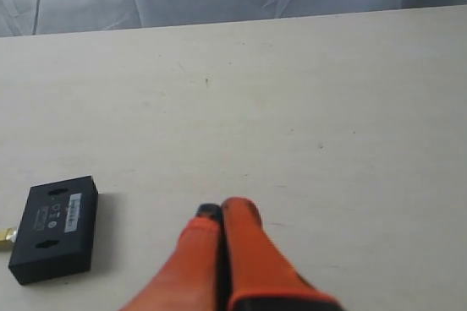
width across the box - 59 millimetres
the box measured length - 84 millimetres
